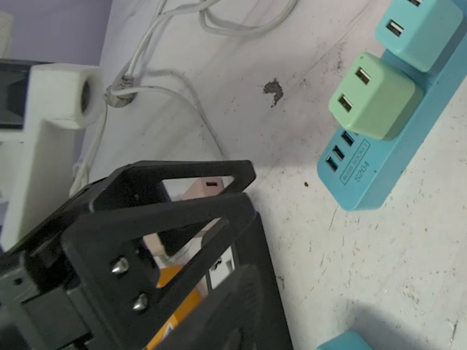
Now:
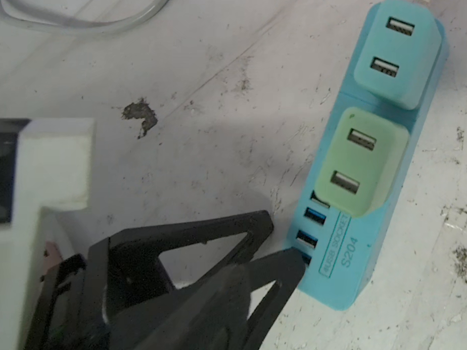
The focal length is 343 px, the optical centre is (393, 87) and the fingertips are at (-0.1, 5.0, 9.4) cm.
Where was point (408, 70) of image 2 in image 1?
[411, 31]
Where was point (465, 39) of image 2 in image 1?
out of view
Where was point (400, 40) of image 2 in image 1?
[410, 8]
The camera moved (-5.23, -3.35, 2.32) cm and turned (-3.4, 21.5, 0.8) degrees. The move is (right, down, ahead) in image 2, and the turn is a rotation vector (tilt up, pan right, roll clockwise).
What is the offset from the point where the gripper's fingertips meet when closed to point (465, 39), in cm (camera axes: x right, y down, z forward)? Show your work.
Match in image 1: out of view, so can't triangulate
Estimated depth ~ 22.0 cm
Right of the camera ~ 4.7 cm
Down from the camera ~ -2.9 cm
Offset = (right, down, depth) - fingertips = (4.7, -2.9, 22.0) - (-0.1, 5.0, 9.4) = (4.8, -7.9, 12.6) cm
Between the fingers? no
